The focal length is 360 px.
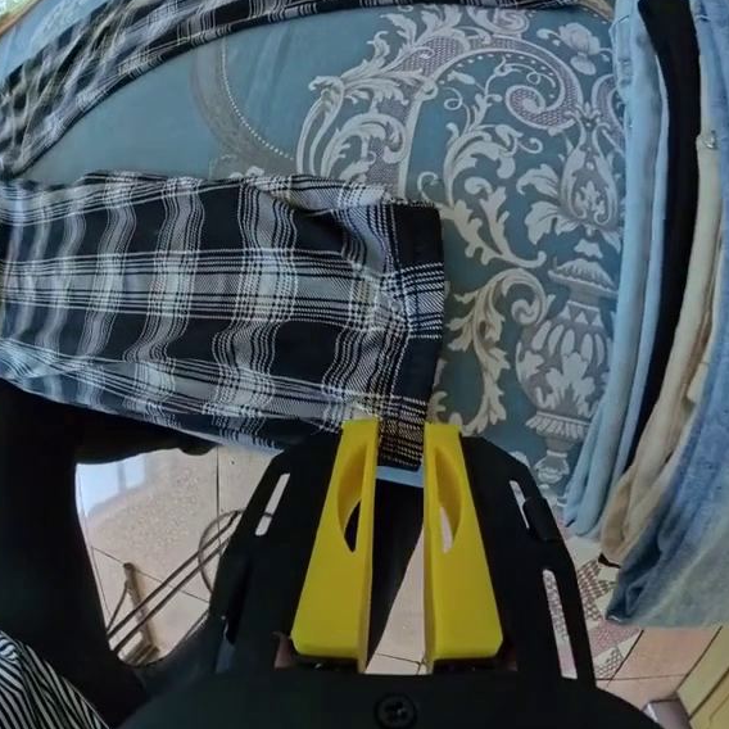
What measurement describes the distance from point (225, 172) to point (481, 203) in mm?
160

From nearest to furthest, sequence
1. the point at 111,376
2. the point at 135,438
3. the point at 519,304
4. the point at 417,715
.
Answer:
the point at 417,715
the point at 519,304
the point at 111,376
the point at 135,438

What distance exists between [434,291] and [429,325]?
0.66 inches

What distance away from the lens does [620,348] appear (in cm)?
14.4

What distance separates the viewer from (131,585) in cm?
88.8

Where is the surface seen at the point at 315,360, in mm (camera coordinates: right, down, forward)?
(-26, -3, 193)

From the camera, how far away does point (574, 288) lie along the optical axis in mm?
171

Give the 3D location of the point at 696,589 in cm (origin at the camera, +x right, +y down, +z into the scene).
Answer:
(12.4, 7.7, 7.9)

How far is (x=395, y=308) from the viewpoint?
18.3 cm

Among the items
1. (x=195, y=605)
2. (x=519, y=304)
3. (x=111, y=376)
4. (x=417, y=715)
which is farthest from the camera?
(x=195, y=605)

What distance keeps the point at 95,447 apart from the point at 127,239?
1.118 ft

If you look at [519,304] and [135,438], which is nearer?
[519,304]

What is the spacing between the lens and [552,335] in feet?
0.567

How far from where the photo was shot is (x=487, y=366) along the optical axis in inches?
7.08

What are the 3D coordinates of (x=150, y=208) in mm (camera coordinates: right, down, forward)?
(-144, -111, 214)

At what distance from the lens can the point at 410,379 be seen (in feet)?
0.587

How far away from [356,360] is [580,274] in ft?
0.421

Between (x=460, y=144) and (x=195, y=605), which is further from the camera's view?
(x=195, y=605)

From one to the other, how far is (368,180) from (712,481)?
8.23 inches

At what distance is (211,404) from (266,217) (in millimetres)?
113

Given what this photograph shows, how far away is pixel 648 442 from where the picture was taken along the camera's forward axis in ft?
0.381

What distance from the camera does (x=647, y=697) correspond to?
1.894ft

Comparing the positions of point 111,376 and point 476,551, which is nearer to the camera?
point 476,551
